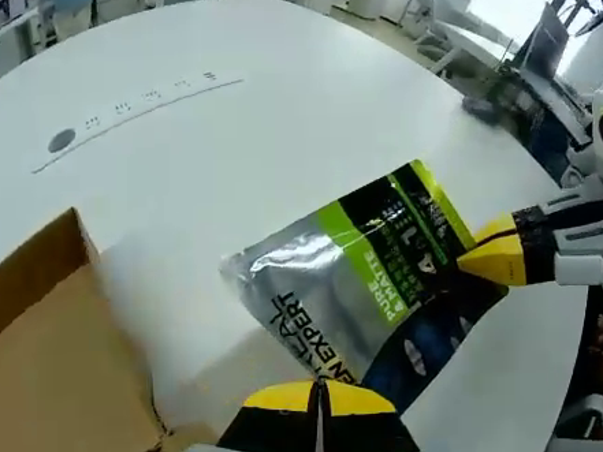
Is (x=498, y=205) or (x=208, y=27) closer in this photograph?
(x=498, y=205)

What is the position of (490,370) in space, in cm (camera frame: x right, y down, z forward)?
(16.2, 12.3, 18.6)

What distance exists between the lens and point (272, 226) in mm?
230

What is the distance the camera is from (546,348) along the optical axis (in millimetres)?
206

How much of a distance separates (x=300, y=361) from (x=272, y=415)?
2.09 inches

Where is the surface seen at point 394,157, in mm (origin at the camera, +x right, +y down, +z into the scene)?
(105, -80, 313)

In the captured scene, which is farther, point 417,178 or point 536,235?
point 417,178

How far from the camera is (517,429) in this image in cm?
15.4

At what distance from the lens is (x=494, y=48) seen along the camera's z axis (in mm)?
1496

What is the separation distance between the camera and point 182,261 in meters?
0.198

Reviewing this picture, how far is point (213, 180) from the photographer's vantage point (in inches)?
9.64

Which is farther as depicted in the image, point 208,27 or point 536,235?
point 208,27

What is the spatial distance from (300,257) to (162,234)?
5.05 inches

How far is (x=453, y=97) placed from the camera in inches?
19.44

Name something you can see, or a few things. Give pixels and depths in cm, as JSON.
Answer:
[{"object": "pouch", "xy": [363, 281], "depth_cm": 14.4}]

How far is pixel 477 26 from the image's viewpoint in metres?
2.578

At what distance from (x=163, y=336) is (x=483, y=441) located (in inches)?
10.19
